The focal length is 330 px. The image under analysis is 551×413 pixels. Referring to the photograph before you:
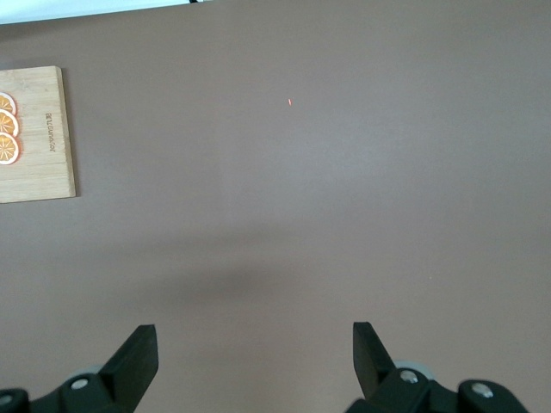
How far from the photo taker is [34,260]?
63.3cm

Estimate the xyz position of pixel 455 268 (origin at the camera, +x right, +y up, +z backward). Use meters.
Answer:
(0.328, -0.111, -0.610)

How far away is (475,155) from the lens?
0.596 meters

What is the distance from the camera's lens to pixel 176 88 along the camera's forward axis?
60.5 cm

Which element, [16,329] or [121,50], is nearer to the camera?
[121,50]

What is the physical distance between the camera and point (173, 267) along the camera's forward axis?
0.626 metres

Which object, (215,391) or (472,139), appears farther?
(215,391)

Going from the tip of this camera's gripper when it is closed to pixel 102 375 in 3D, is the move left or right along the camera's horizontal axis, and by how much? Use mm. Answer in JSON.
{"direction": "left", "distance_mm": 49}

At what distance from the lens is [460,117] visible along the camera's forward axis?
0.592m

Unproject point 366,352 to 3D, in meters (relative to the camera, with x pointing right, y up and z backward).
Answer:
(0.033, -0.055, -0.125)

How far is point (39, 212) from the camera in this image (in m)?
0.626

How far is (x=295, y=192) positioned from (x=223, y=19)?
33.8 centimetres

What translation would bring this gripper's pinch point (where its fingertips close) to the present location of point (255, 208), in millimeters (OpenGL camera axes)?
(-30, 58, -451)

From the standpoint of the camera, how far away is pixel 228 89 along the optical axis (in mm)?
602

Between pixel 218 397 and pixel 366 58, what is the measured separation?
69.2cm

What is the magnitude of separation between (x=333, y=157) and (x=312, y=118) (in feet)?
0.264

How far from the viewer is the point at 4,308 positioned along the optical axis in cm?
64.1

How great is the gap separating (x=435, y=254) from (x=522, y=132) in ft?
0.872

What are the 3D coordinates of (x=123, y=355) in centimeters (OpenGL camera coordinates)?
(-5.6, -5.4, -12.0)

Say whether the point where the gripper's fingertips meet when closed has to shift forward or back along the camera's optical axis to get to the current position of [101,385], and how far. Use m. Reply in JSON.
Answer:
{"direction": "back", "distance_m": 0.057}

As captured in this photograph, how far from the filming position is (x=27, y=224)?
629 millimetres

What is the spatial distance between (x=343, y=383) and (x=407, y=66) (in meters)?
0.597

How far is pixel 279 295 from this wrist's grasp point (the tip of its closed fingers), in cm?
47.1

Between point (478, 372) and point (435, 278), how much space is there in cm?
20.1
